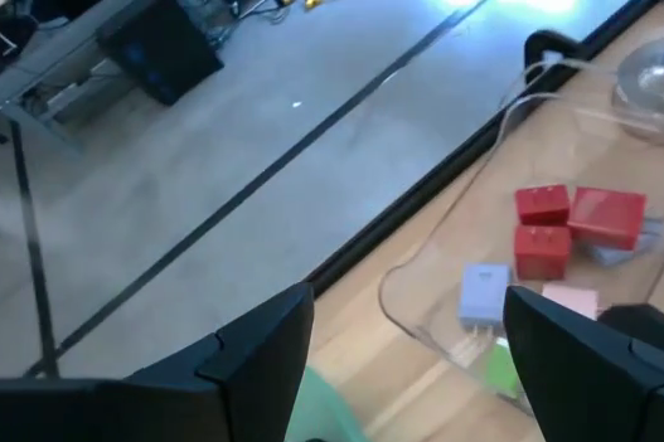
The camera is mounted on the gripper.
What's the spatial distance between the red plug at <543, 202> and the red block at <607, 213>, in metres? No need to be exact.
They're about 0.05 m apart.
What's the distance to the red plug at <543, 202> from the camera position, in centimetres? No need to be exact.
It's 37 cm away.
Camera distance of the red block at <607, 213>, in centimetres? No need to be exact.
35 cm or so.
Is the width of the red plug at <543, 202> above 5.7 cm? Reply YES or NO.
NO
